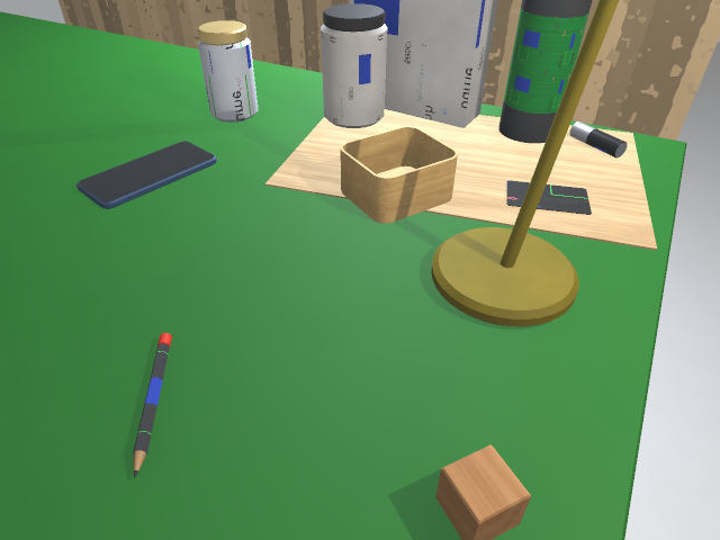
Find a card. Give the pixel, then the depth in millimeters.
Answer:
[551,198], 575 millimeters

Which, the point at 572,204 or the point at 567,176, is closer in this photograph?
the point at 572,204

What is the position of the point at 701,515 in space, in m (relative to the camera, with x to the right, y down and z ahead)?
(0.793, 0.571, 1.238)

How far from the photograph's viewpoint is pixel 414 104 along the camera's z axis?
73.5 cm

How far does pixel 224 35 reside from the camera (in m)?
0.66

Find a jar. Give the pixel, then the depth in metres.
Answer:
(353, 64), 0.655 metres

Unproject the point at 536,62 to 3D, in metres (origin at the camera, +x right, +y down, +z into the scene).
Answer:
(0.206, -0.244, 0.621)

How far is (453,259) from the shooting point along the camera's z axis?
467mm

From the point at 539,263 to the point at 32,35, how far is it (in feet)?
3.73

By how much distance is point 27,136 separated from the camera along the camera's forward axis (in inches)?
27.51

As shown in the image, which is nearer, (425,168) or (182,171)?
(425,168)

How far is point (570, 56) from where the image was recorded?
61.8 cm

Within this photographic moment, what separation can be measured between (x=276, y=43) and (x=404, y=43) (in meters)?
0.68

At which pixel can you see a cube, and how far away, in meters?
(482, 495), 0.282 meters

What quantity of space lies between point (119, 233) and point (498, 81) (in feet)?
2.72

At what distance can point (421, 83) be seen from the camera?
0.71 meters

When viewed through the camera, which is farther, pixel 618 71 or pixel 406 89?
pixel 618 71

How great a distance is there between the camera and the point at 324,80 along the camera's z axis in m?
0.69

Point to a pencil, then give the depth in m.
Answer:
(151, 402), 0.357 m

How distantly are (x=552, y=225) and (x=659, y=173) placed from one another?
0.628ft

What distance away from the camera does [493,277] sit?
0.45 metres
